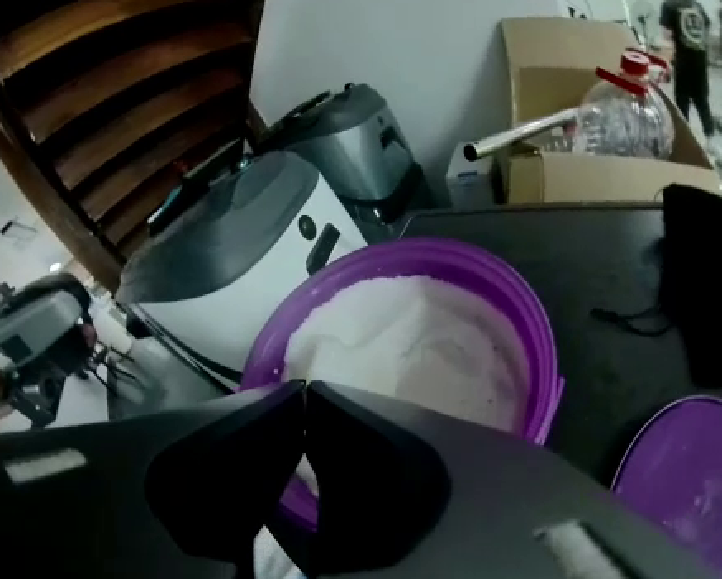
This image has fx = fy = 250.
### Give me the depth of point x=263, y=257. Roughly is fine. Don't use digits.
three hundred ninety-five millimetres

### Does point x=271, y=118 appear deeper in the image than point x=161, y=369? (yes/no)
no

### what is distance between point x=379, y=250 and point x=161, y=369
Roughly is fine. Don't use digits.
two thousand six hundred forty-eight millimetres

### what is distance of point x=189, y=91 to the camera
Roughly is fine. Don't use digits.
eight hundred fifty-nine millimetres

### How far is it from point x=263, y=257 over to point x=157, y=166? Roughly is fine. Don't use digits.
one thousand two hundred sixty-six millimetres

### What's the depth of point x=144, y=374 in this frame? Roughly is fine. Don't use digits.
one thousand nine hundred twenty-nine millimetres

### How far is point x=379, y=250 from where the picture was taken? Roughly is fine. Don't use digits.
one hundred eighty-one millimetres

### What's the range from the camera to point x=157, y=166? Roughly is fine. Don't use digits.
nine hundred eighty-four millimetres

